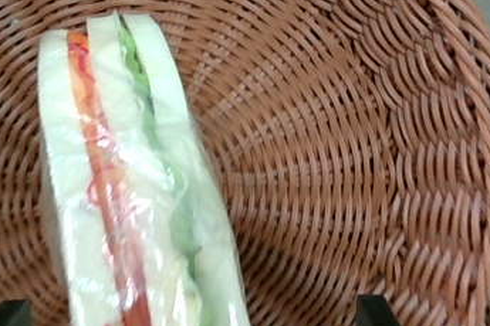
What left-right and up-down translation of the end effector aligns it with the basket near (369,55), leaving depth alone? Reply in plain English. 7.2 centimetres to the right and 6.0 centimetres up to line up with the basket near (369,55).
Approach-axis distance from fingertips to the basket near (369,55), please. Reply in plain English. Close to 8.6 centimetres.
How far the fingers are from the sandwich near (145,245)? Reply in plain English. 2.0 centimetres in a straight line.
